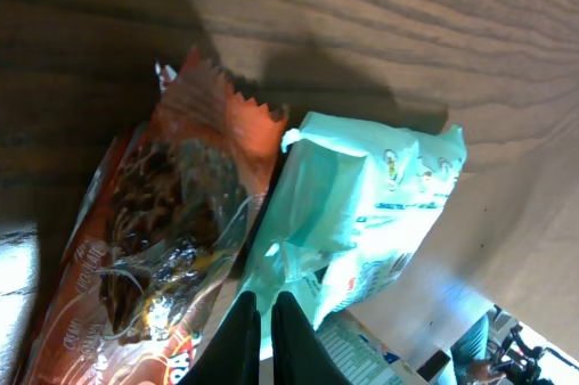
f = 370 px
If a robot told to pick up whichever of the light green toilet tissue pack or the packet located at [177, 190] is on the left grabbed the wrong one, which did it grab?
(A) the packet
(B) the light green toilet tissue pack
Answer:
(B) the light green toilet tissue pack
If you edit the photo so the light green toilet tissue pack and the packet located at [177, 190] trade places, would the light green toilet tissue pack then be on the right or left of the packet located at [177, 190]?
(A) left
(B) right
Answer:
(A) left
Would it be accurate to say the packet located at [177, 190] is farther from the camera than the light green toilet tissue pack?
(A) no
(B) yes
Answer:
(A) no
